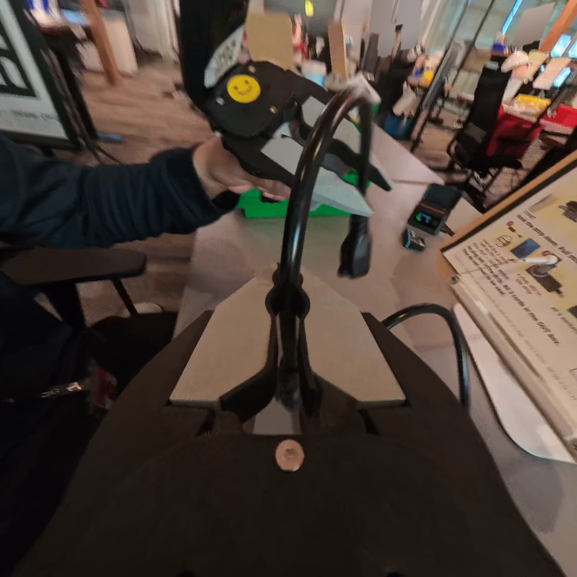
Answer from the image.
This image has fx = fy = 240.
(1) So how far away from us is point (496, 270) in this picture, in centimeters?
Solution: Maybe 30.2 centimeters.
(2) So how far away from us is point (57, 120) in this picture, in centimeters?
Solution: Maybe 51.8 centimeters.
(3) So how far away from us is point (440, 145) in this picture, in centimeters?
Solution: Maybe 388.2 centimeters.
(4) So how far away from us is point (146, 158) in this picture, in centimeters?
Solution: Maybe 233.7 centimeters.
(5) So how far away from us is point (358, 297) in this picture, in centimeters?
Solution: Maybe 40.6 centimeters.
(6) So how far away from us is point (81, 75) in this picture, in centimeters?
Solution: Maybe 384.4 centimeters.
